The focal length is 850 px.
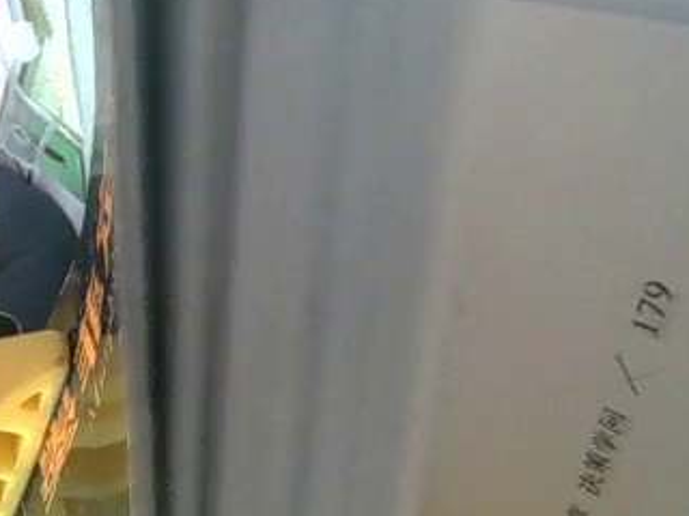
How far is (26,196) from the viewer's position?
13.47 inches

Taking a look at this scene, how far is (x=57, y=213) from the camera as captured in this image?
1.106ft

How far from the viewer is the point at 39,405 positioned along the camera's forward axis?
0.658 ft

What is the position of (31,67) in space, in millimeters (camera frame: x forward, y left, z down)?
(272, 103, -63)

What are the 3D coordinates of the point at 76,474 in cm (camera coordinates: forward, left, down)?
(20.2, 6.6, 5.4)

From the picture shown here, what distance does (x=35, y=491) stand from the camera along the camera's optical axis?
20.6 cm

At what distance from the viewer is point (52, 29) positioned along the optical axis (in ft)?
0.844

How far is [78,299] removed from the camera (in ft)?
0.710

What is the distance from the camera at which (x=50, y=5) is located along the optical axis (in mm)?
255

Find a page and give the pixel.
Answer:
(649, 338)

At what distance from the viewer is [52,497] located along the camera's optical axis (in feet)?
0.676
